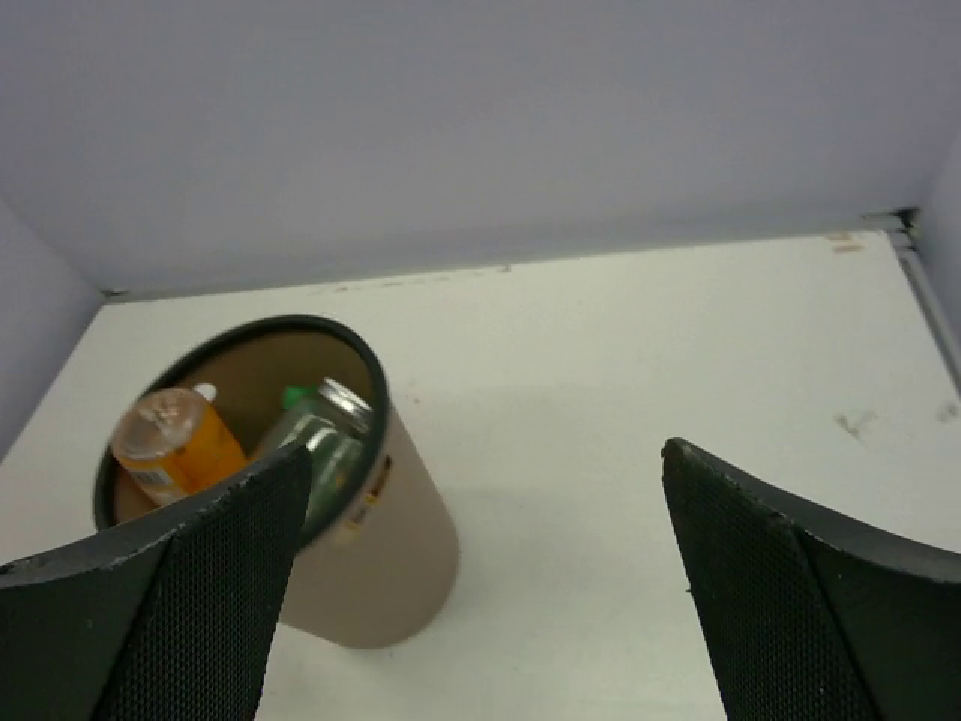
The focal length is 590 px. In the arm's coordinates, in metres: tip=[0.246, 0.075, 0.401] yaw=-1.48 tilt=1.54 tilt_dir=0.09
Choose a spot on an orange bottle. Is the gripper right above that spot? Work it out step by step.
Orange bottle: pixel (174, 443)
Where the gripper would land: (611, 700)
Offset right in the image ≈ -0.237 m
Offset up in the image ≈ 0.113 m
Image right, in the arm's axes = (cos(yaw), sin(yaw)) = (cos(-1.48), sin(-1.48)) = (0.091, -0.996)
Image up, in the arm's axes = (-sin(yaw), cos(yaw)) = (0.996, 0.091)
Move = offset right × image right + offset up × image up = -0.237 × (0.091, -0.996) + 0.113 × (0.996, 0.091) = (0.091, 0.246) m
Goal = tip + move = (0.246, 0.075) + (0.091, 0.246) = (0.337, 0.321) m
Length of the move = √(0.091² + 0.246²) = 0.262 m
Lined up (within 0.02 m)? 0.262 ≥ 0.02, so no
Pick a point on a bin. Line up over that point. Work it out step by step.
Bin: pixel (376, 564)
Where the gripper would land: (611, 700)
Offset right in the image ≈ -0.135 m
Offset up in the image ≈ 0.062 m
Image right, in the arm's axes = (cos(yaw), sin(yaw)) = (cos(-1.48), sin(-1.48)) = (0.091, -0.996)
Image up, in the arm's axes = (-sin(yaw), cos(yaw)) = (0.996, 0.091)
Move = offset right × image right + offset up × image up = -0.135 × (0.091, -0.996) + 0.062 × (0.996, 0.091) = (0.049, 0.140) m
Goal = tip + move = (0.246, 0.075) + (0.049, 0.140) = (0.295, 0.215) m
Length of the move = √(0.049² + 0.140²) = 0.148 m
Lined up to begin with (within 0.02 m)? 0.148 ≥ 0.02, so no
